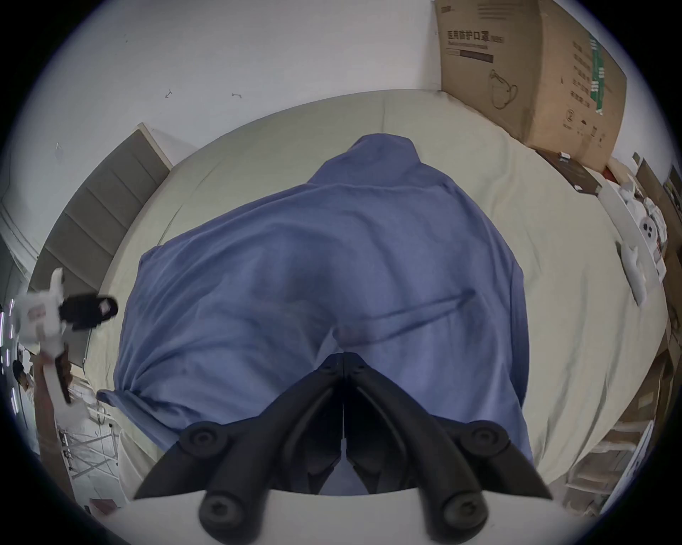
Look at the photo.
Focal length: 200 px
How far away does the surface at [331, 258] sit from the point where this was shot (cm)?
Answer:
22.4 cm
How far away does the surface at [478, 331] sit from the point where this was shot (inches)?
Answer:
6.0 in
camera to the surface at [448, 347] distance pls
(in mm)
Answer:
153 mm
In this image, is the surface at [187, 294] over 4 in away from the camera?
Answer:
yes
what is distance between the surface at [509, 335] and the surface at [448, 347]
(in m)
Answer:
0.068 m
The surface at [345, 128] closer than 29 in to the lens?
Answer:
yes
